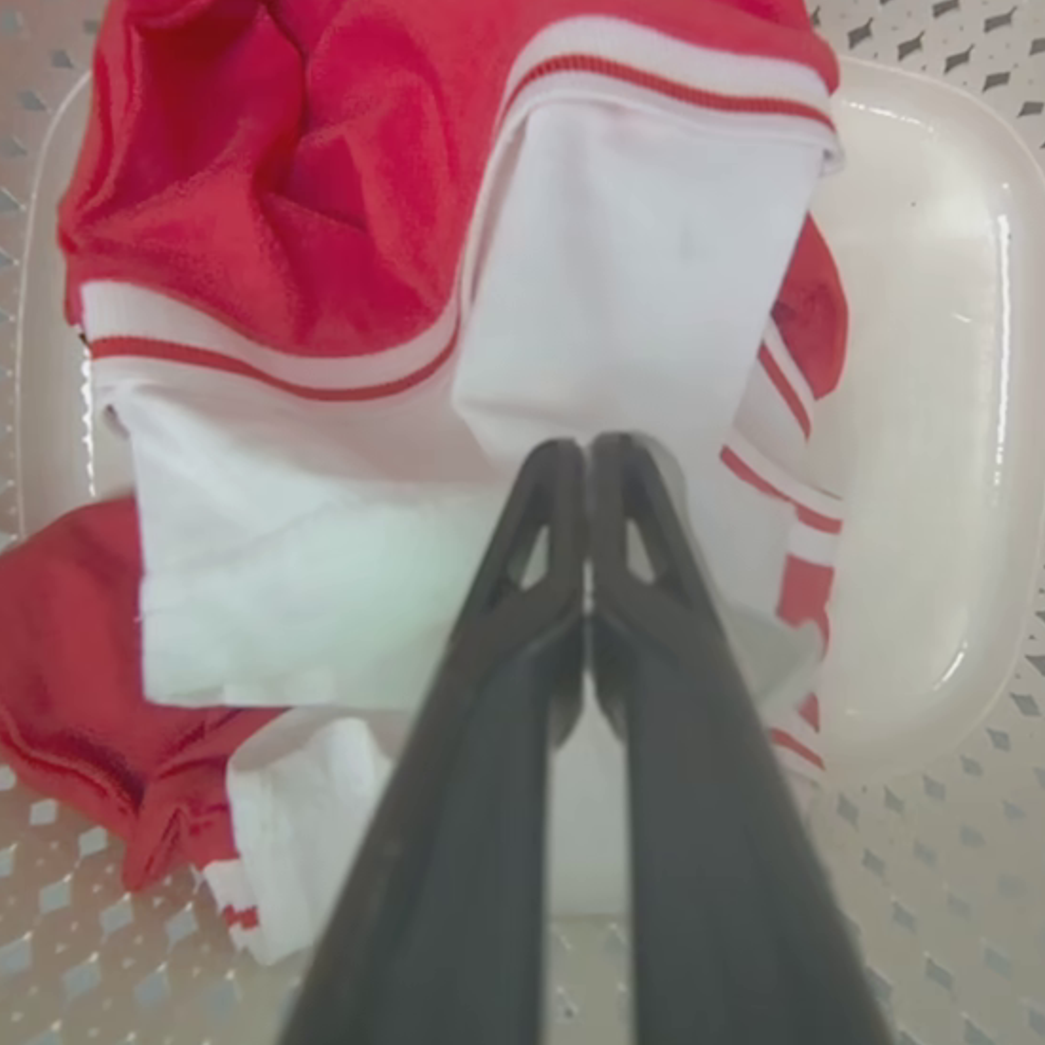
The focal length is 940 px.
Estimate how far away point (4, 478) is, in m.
0.202
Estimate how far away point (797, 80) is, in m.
0.157
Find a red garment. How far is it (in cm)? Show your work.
Pixel: (21, 636)
Endpoints: (6, 553), (219, 860)
Size in the image = √((219 − 6)² + (860 − 553)²) = 374 px
Real size ≈ 7.9 cm
Distance = focal length × real size / size in the image = 940 × 7.9 / 374 = 19.9 cm
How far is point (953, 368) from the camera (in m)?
0.253
